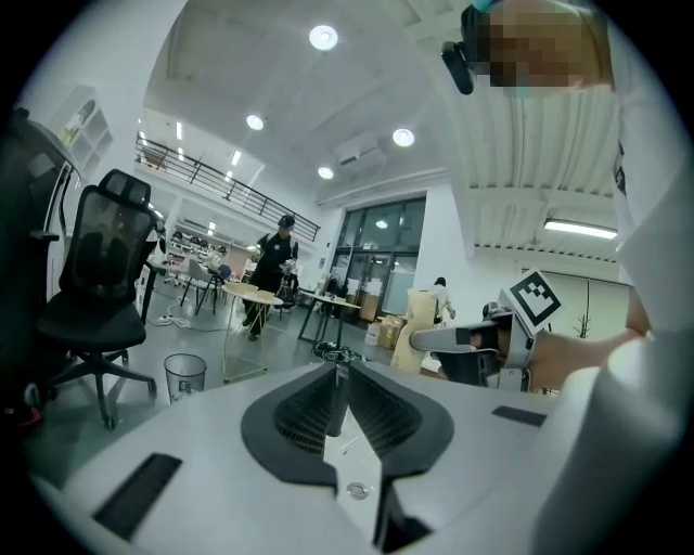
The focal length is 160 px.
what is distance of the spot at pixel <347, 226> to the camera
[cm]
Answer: 654.5 cm from the camera.
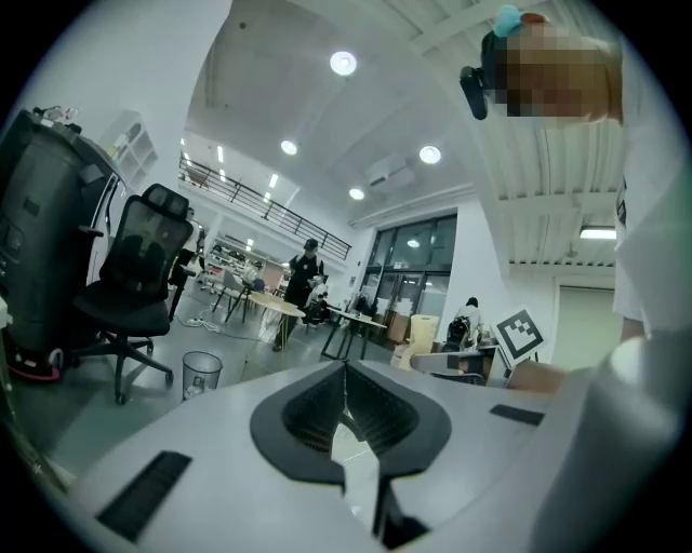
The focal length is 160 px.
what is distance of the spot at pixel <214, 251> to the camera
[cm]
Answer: 448.2 cm from the camera.
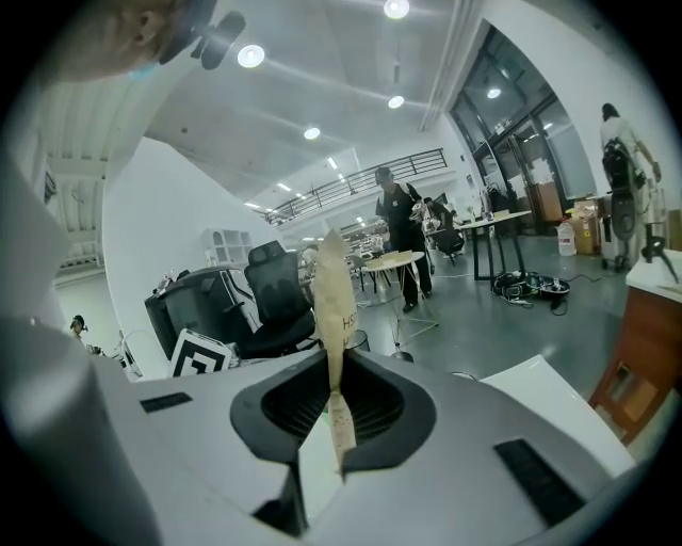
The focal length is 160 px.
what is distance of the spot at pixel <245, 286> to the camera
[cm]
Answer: 138.1 cm from the camera.
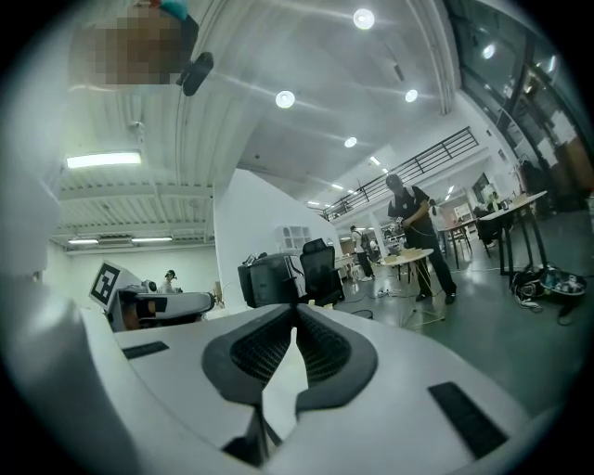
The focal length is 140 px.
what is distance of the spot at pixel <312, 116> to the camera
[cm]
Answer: 415.7 cm from the camera.
